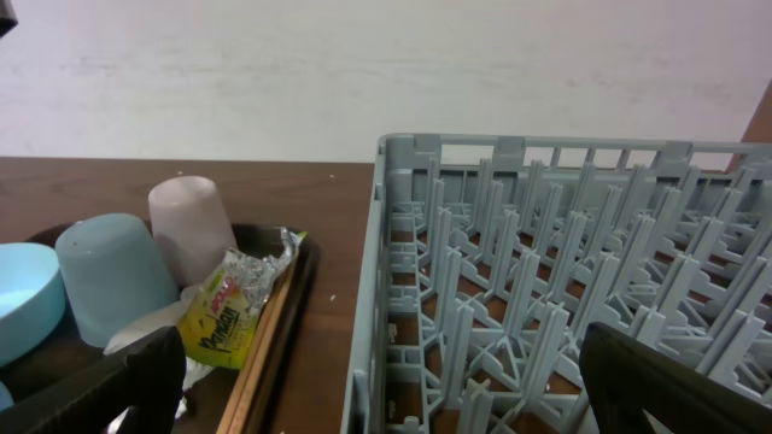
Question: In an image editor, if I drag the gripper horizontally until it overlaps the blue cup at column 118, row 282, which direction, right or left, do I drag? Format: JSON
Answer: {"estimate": "left"}

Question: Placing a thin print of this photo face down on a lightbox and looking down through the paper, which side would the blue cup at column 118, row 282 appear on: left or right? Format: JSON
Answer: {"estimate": "right"}

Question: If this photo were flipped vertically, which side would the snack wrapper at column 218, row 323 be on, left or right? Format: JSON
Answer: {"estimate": "left"}

